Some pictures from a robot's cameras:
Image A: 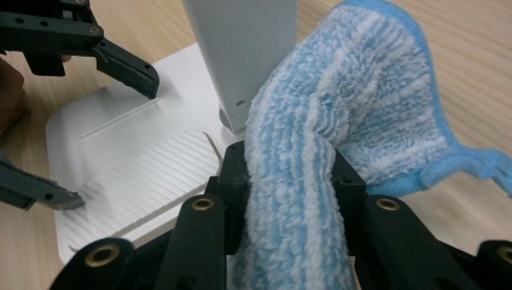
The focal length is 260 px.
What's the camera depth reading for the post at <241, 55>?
Roughly 3.9 in.
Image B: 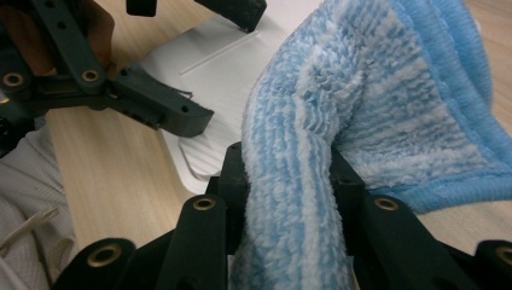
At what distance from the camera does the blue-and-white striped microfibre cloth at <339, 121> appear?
Roughly 3.5 in.
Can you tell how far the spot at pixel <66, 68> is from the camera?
It's about 3.9 in away.
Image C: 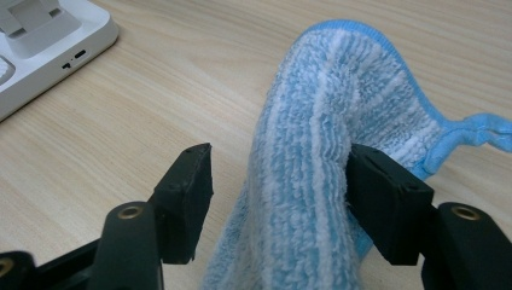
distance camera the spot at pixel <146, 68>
It's 7.6 in away.
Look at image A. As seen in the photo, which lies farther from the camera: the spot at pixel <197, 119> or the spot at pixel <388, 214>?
Farther: the spot at pixel <197, 119>
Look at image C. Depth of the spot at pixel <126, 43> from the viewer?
The spot at pixel <126, 43> sits about 8.2 in away.
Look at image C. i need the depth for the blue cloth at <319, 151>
It's about 3.4 in away.
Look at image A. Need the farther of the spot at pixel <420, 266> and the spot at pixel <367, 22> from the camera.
The farther one is the spot at pixel <367, 22>.
